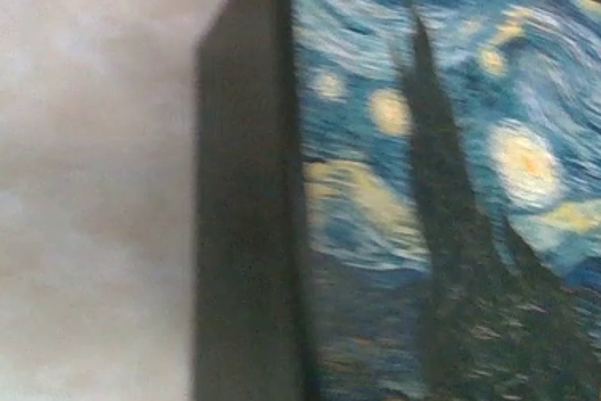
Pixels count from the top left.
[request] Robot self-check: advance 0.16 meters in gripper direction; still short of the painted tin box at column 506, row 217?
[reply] No
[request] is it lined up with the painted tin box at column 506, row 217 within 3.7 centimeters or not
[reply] No
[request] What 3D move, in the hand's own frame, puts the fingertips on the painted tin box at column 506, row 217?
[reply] 0.065 meters right, 0.033 meters down, 0.094 meters forward
